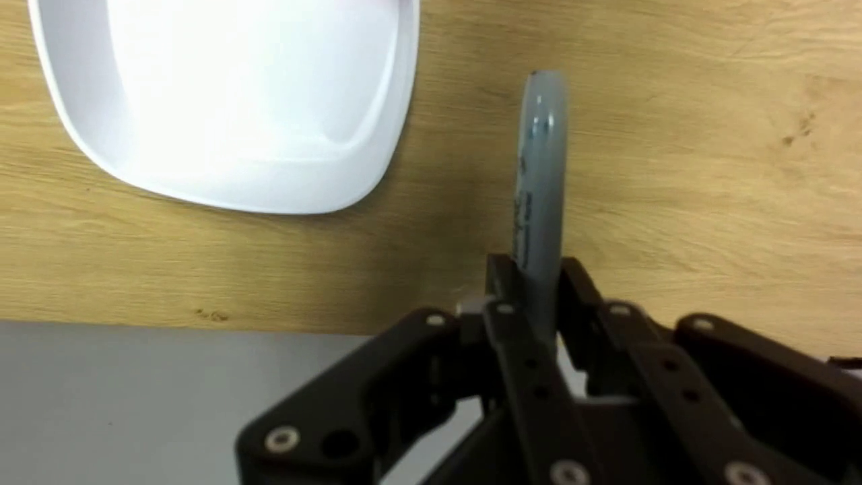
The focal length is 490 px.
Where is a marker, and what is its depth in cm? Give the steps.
Position in the image: (545, 155)
Endpoints: (514, 206), (562, 209)
Size in the image = √((562 - 514)² + (209 - 206)²) = 48 px
Actual size ≈ 1.5 cm
Depth = focal length · actual size / size in the image = 490 · 1.5 / 48 = 15.3 cm
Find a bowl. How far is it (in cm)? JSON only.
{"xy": [236, 101], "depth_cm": 31.6}
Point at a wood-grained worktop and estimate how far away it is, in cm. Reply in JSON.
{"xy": [687, 203], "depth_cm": 39.4}
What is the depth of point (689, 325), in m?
0.121
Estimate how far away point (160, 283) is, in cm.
37.8
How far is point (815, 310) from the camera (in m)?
0.470
